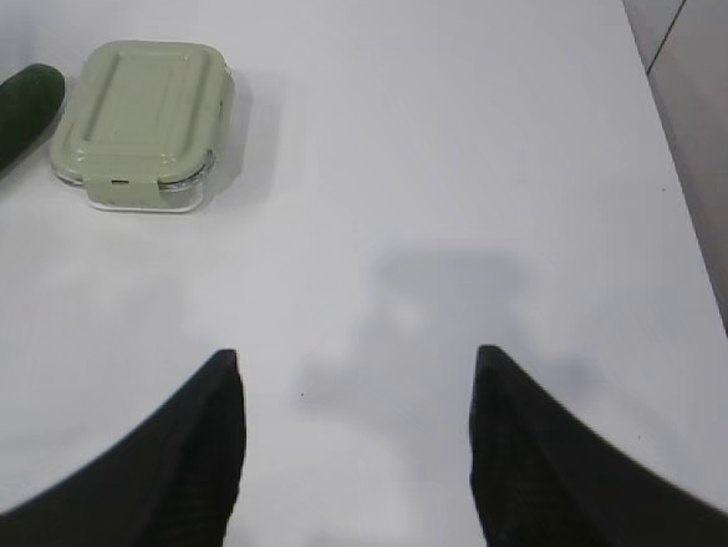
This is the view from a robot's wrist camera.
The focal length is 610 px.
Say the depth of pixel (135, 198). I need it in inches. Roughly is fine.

16

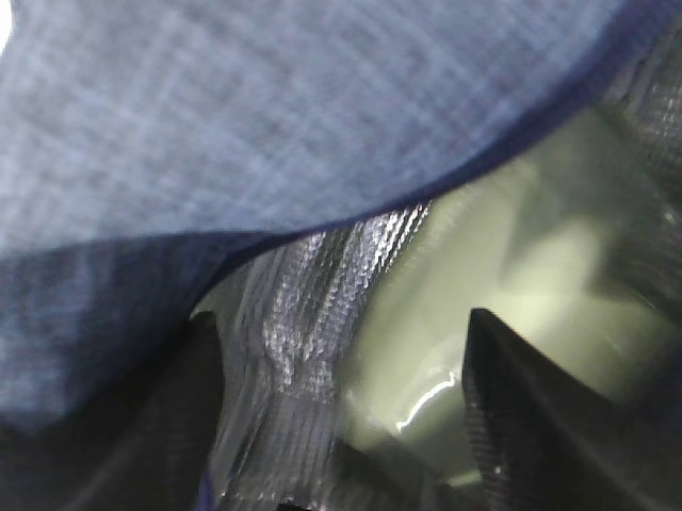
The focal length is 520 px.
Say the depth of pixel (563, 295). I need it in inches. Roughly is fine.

9

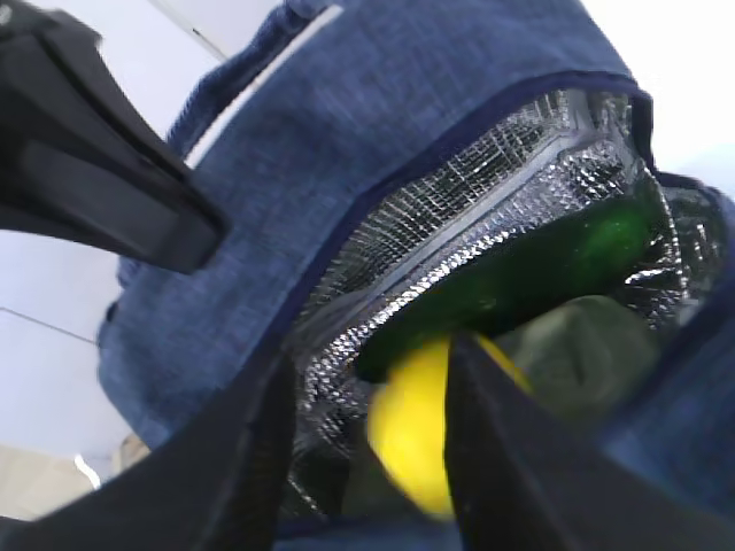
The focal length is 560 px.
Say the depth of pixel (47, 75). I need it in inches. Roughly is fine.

6

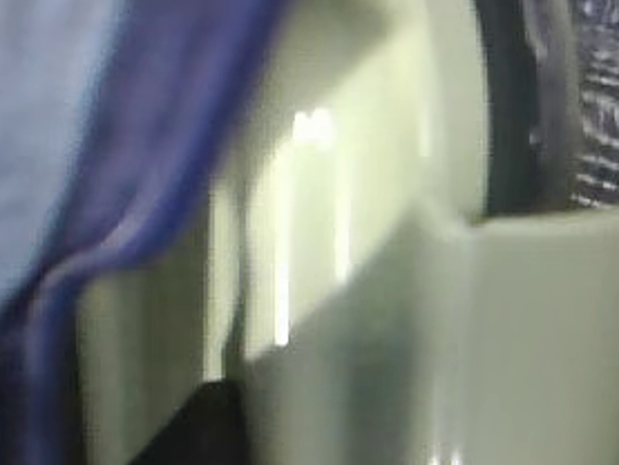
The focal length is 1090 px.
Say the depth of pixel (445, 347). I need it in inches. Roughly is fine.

4

